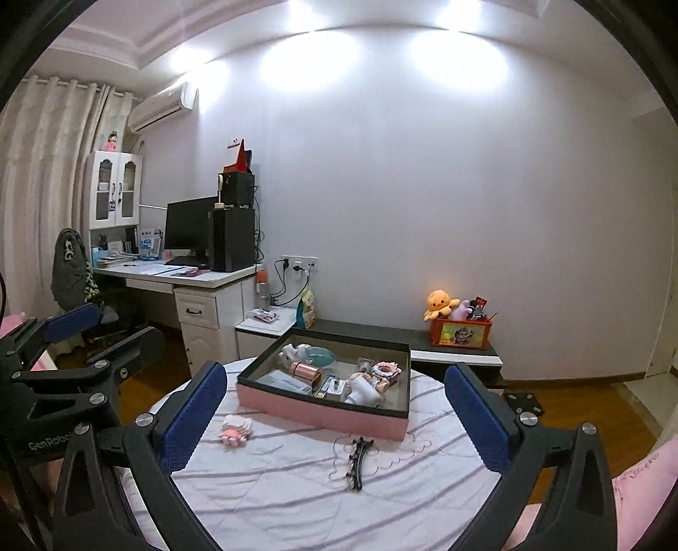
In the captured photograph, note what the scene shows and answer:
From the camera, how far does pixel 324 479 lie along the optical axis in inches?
10.35

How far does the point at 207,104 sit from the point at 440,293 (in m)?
2.170

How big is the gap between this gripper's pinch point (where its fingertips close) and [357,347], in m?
0.442

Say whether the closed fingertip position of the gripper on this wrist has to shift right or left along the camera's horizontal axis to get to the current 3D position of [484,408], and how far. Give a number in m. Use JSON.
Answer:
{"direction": "right", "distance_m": 0.051}

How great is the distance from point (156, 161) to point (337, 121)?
1651 mm

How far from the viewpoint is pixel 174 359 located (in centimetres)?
169.0

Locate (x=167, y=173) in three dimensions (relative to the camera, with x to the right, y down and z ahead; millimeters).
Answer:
(-1405, -994, 1717)

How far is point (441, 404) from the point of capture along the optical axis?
1.338ft

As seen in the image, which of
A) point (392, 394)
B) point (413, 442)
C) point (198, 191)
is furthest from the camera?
point (198, 191)

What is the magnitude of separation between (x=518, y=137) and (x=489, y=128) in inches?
8.17

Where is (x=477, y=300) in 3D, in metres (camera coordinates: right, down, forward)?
(0.838, 0.058, 1.366)

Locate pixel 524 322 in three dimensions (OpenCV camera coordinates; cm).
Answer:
(122.6, 20.5, 134.5)

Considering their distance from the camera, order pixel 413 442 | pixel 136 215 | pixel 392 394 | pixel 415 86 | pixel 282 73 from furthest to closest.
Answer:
pixel 136 215 → pixel 282 73 → pixel 415 86 → pixel 392 394 → pixel 413 442

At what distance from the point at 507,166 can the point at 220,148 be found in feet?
6.288

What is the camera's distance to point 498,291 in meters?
1.355

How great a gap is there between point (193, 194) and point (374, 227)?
1.380 m

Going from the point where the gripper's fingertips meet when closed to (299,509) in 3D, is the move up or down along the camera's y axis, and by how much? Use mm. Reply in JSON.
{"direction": "down", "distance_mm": 208}

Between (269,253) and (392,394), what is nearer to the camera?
(392,394)

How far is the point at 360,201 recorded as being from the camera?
4.710ft

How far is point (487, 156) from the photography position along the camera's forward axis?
119.5 cm

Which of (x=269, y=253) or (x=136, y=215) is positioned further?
(x=136, y=215)

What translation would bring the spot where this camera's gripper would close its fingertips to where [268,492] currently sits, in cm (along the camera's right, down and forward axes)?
(-7.9, 20.2, 10.6)

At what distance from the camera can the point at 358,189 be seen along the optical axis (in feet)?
4.666

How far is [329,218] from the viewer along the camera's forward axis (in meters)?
1.499

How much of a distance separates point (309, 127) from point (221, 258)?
96.1cm

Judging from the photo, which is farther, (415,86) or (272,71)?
(272,71)

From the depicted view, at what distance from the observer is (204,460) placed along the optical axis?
0.262 meters
